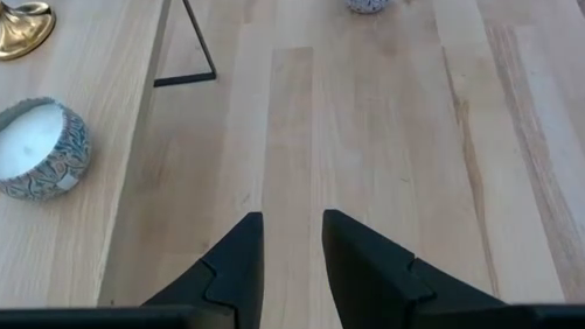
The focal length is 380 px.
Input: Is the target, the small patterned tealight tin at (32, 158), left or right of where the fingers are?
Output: left
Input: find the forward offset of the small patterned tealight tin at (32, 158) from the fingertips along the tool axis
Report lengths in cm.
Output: 9.9 centimetres
